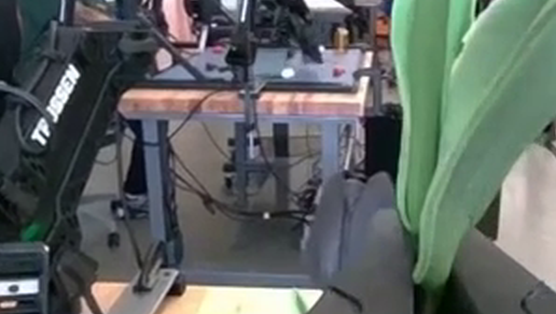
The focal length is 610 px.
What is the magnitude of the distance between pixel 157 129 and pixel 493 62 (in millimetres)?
2037

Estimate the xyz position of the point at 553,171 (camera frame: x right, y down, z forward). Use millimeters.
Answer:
(1789, 92, 3783)

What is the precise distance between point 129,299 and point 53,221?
0.582 feet

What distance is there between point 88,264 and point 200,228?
2.244 meters

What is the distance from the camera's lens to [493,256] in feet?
0.276

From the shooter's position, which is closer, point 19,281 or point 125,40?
point 19,281

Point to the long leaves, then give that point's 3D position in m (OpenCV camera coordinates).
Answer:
(444,212), at (0.024, 0.008, 0.085)

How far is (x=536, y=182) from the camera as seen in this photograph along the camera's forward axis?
3608mm

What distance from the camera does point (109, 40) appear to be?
2.278 feet

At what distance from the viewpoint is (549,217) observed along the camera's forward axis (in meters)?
3.095

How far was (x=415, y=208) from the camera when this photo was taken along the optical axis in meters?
0.091

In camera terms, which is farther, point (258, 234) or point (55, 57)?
point (258, 234)

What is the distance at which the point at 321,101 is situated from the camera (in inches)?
73.90

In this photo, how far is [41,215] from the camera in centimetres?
60.3

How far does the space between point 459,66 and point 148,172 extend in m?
2.046

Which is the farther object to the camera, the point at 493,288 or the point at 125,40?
the point at 125,40

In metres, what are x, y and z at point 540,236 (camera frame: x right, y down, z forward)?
(1.289, 0.390, 2.875)

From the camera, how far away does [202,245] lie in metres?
2.719
